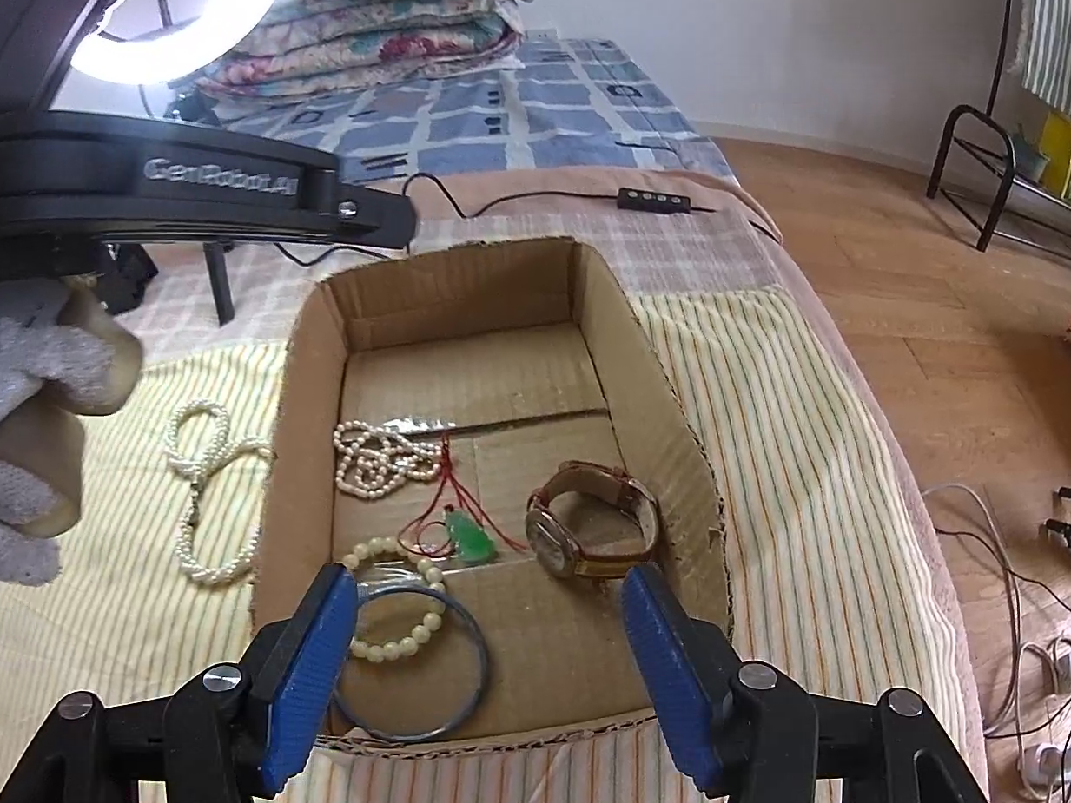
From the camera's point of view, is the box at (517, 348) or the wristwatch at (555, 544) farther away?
box
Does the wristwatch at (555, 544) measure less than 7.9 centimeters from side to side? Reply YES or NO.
YES
